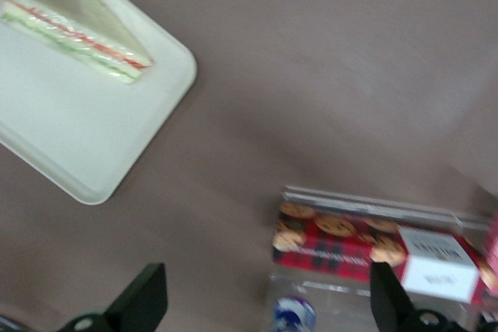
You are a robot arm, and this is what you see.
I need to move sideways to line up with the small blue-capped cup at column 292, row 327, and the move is 0.7 cm to the right.
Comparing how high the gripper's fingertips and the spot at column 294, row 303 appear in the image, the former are higher.
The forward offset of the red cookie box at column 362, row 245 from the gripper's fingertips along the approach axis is 20.9 cm.
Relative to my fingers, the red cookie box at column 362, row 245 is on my right.
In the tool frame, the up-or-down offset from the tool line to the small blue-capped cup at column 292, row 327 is 15.8 cm down.
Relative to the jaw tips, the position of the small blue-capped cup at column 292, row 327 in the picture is lower.
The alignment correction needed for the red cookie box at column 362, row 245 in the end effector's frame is 8.2 cm to the right and 8.0 cm down.
